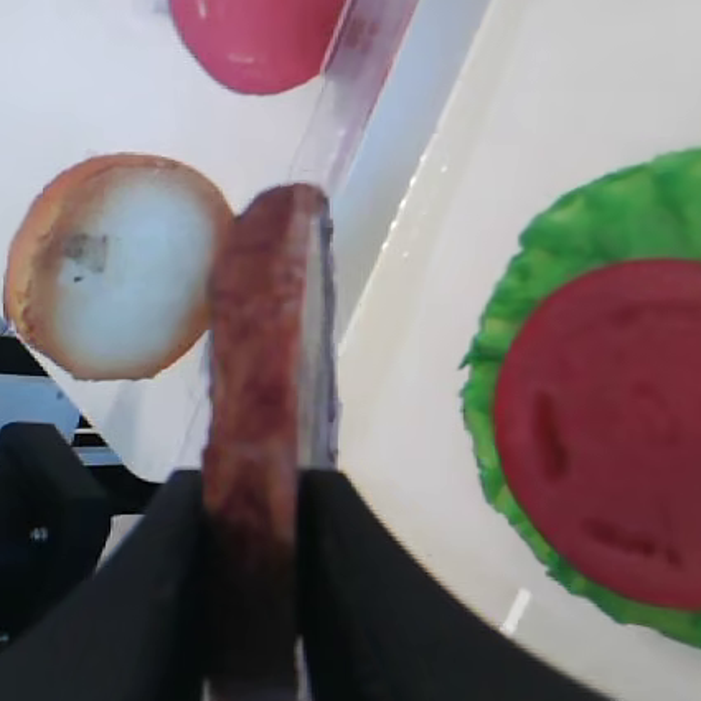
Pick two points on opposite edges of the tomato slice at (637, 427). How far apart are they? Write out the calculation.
Physical size ≈ 8.0 cm
Endpoints: (637, 261), (637, 599)
Size in the image = 599 − 261 = 338 px
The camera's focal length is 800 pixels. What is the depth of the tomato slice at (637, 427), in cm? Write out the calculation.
Depth = focal length × physical size ÷ size in the image = 800 × 8.0 ÷ 338 = 18.9 cm
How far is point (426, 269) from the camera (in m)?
0.277
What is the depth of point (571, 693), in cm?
6.4
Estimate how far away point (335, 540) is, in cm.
9.5
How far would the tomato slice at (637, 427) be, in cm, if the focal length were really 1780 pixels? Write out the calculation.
Depth = focal length × physical size ÷ size in the image = 1780 × 8.0 ÷ 338 = 42.1 cm
